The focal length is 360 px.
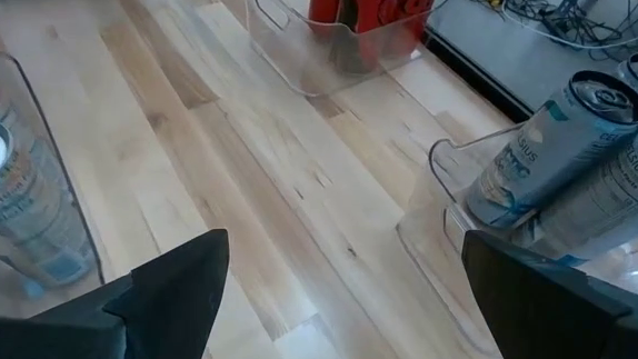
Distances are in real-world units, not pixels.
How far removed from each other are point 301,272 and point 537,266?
9.94 inches

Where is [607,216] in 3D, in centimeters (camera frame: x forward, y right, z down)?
(27.1, 21.5, 2.7)

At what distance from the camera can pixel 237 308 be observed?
0.29 m

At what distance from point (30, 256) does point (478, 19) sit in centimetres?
268.3

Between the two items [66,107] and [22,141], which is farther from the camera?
[66,107]

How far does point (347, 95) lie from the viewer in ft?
1.51

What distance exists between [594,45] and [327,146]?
2756 millimetres

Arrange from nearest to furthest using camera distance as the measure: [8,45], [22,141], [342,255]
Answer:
[22,141]
[342,255]
[8,45]

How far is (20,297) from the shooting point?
0.883ft

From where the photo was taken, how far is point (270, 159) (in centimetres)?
38.3

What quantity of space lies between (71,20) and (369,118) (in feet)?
1.33

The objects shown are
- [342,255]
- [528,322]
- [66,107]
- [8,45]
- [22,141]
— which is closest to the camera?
[528,322]

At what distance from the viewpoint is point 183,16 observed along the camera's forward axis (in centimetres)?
50.4

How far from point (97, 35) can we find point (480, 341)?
0.55 meters

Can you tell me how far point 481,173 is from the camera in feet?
1.19

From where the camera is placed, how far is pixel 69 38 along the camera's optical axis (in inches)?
17.44

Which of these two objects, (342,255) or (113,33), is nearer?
(342,255)

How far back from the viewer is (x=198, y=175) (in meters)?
0.36

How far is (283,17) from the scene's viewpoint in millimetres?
383

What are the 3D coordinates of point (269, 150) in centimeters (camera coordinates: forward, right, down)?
(38.9, -5.3, -3.1)

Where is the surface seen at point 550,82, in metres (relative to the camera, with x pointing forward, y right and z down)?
(2.058, 1.304, -0.545)

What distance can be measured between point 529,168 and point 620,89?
82mm

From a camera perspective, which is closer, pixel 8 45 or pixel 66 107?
pixel 66 107
